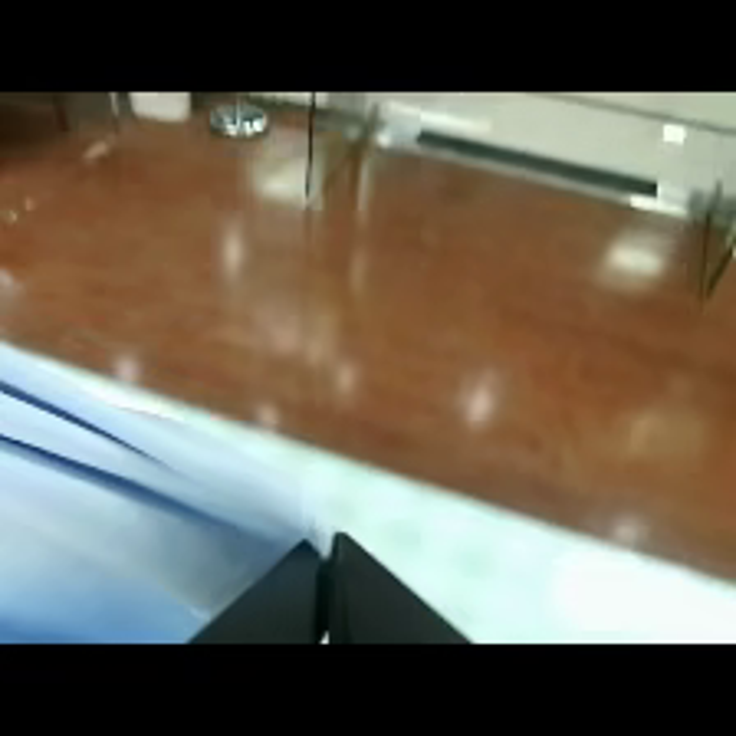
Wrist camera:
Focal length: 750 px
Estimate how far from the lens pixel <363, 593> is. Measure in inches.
About 6.1 inches from the camera.

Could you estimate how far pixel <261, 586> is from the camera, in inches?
Looks like 6.2 inches.

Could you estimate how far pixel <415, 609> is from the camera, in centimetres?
Maybe 14.7 centimetres.

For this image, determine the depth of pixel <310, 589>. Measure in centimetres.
About 15.7 centimetres.

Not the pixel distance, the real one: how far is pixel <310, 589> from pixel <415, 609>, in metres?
Roughly 0.023 metres.

